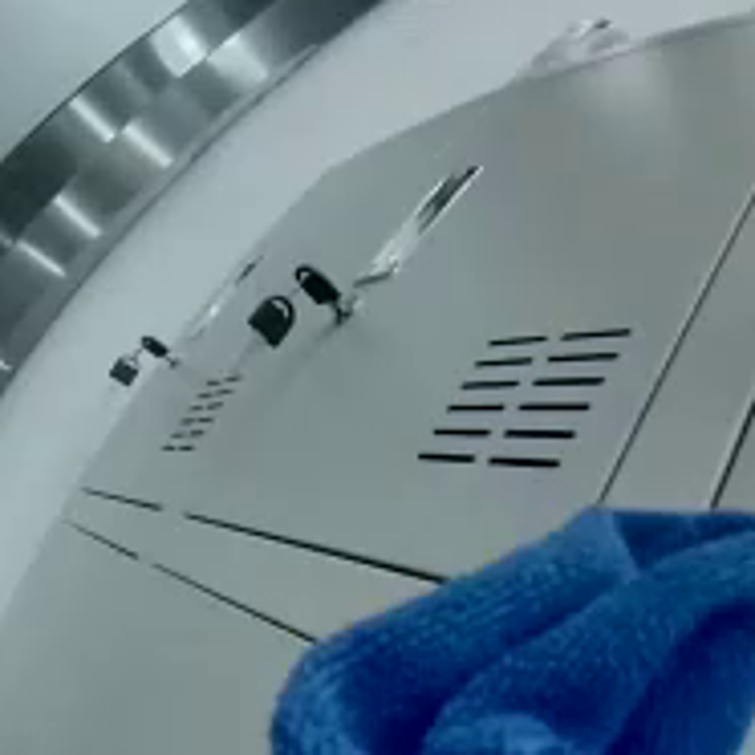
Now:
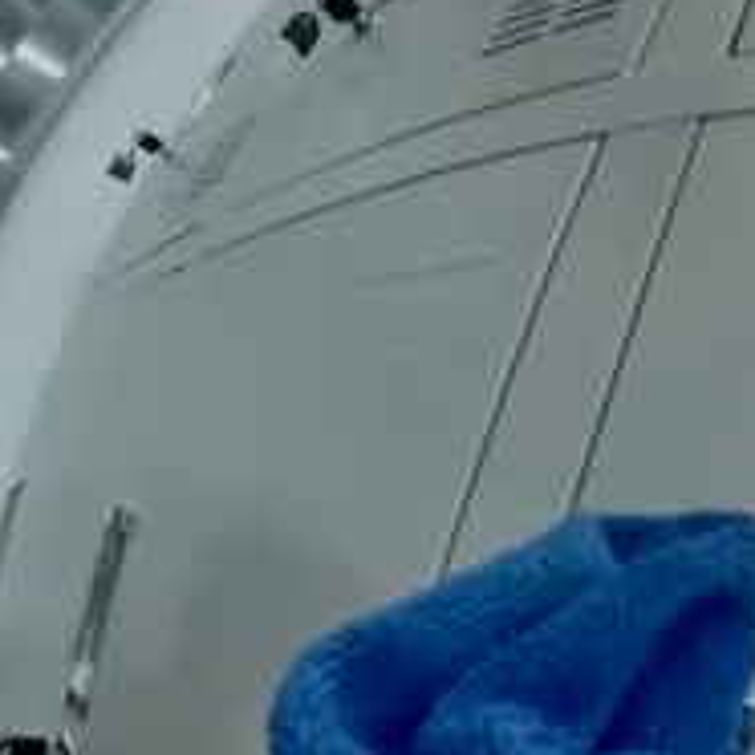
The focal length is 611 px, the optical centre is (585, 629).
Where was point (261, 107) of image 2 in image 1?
[241, 374]
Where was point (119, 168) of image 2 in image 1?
[122, 369]
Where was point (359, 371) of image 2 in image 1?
out of view
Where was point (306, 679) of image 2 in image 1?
on the gripper
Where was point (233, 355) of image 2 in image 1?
[139, 750]
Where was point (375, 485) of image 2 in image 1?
out of view
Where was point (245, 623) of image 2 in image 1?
out of view
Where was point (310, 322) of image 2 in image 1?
out of view
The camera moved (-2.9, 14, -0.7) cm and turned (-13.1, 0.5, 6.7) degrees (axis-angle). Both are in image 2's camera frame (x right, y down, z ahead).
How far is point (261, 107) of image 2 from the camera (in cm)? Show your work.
Same point in image 1: (241, 374)
Lens distortion: too large to triangulate
Depth by eye ≈ 31.5 cm
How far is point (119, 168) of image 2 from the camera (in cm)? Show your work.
Same point in image 1: (122, 369)
Lens distortion: too large to triangulate
Depth by eye ≈ 38.8 cm
